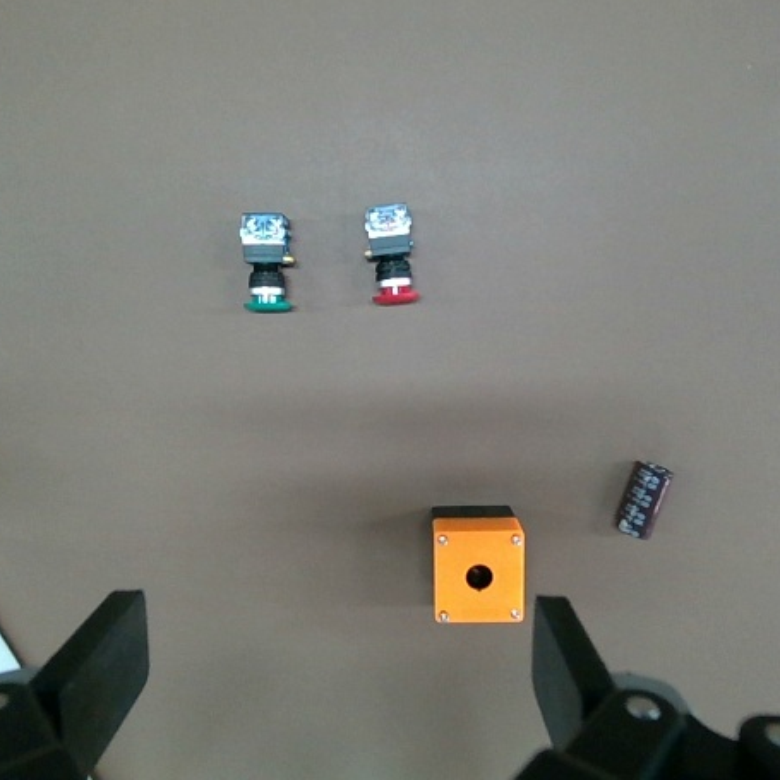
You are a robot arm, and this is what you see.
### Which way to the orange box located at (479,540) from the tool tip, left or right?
right

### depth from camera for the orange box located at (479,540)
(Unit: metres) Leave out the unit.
0.531

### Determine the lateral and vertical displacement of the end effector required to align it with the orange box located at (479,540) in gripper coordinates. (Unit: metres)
right 0.085 and down 0.118

